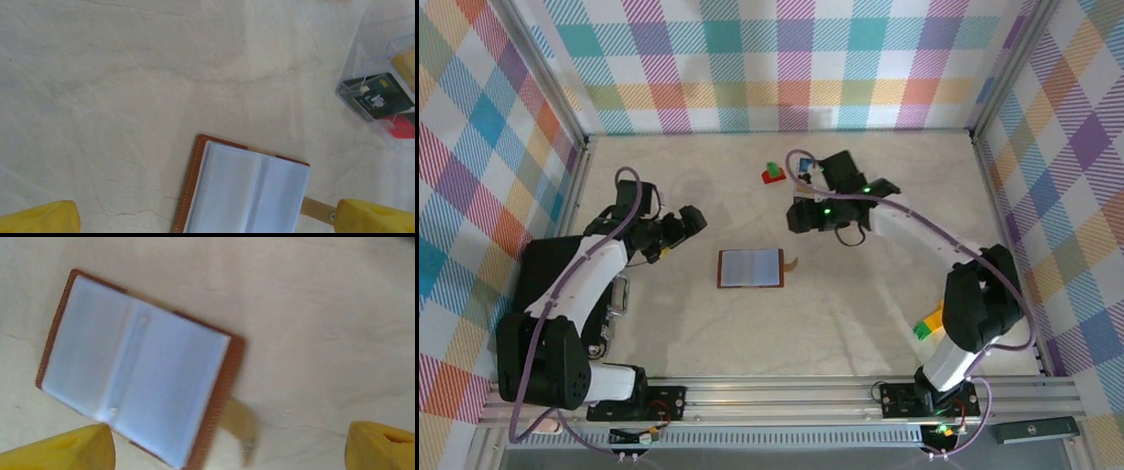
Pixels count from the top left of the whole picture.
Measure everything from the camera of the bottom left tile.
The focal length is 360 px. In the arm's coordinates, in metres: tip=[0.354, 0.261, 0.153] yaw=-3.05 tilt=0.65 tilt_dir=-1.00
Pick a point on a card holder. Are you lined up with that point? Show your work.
Card holder: at (140, 370)
Spot straight below the gripper: (301, 387)
Offset right in the picture ≈ -0.112 m
Offset up in the picture ≈ 0.009 m
Picture right, in the arm's axes = (cos(yaw), sin(yaw)) = (cos(-3.05), sin(-3.05)) = (-0.996, -0.091)
Picture up, in the arm's axes = (-sin(yaw), cos(yaw)) = (0.091, -0.996)
Move = offset right × picture right + offset up × picture up = -0.112 × (-0.996, -0.091) + 0.009 × (0.091, -0.996) = (0.112, 0.001) m
Goal = tip + move = (0.354, 0.261) + (0.112, 0.001) = (0.466, 0.262) m
Length of the move = √(0.112² + 0.001²) = 0.112 m
Lined up (within 0.02 m)? 0.112 ≥ 0.02, so no
